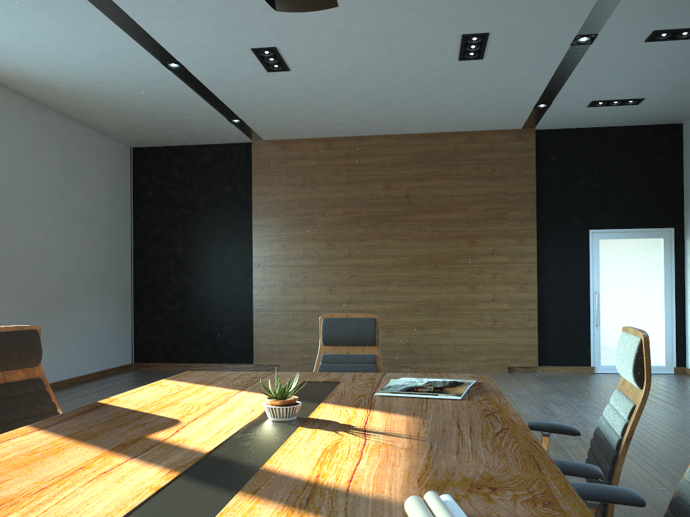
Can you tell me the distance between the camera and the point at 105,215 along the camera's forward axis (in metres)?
9.21

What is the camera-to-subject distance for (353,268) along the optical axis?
939 centimetres

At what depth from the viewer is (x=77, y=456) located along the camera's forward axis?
174 centimetres

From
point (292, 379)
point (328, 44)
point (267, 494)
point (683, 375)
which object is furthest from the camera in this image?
point (683, 375)

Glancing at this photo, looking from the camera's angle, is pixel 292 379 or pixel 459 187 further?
pixel 459 187

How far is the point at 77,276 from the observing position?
27.7 ft

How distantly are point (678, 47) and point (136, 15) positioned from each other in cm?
527

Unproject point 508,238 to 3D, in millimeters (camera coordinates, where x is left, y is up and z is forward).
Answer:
(-2485, 722, 9076)

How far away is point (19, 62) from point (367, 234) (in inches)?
201

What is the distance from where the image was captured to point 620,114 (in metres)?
8.38

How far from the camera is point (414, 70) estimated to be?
6.61 metres

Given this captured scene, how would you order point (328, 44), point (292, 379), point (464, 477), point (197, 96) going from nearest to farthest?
1. point (464, 477)
2. point (292, 379)
3. point (328, 44)
4. point (197, 96)

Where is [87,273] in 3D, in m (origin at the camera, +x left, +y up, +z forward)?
(3.76, 0.18, 8.70)

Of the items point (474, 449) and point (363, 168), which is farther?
point (363, 168)

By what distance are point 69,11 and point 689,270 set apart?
333 inches

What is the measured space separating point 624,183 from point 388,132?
143 inches

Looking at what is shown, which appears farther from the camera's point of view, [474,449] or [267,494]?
[474,449]

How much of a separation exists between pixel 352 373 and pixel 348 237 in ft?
20.0

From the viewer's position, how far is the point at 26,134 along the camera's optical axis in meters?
7.41

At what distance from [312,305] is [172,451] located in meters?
7.69

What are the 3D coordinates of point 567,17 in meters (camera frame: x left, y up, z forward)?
(-2.00, 2.41, 5.37)

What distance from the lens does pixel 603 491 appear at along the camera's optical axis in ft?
5.78

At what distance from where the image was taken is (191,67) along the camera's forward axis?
21.2 feet
